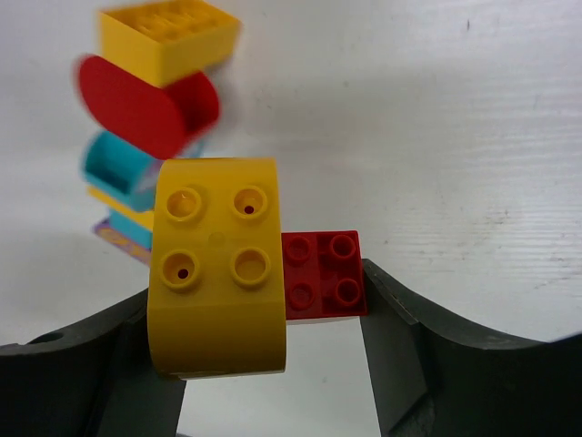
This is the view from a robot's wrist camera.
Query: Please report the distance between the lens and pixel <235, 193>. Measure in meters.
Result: 0.095
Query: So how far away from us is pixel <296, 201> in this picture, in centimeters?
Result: 22.3
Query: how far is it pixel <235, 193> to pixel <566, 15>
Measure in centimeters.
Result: 16.0
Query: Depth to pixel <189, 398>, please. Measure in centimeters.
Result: 34.6
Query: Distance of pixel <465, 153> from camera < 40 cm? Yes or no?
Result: yes
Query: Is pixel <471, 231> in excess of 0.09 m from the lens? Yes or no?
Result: yes
